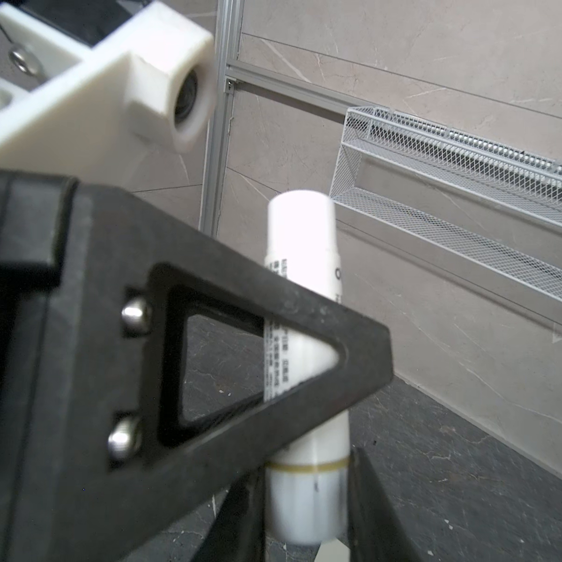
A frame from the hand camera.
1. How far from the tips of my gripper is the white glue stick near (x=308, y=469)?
1.5 cm
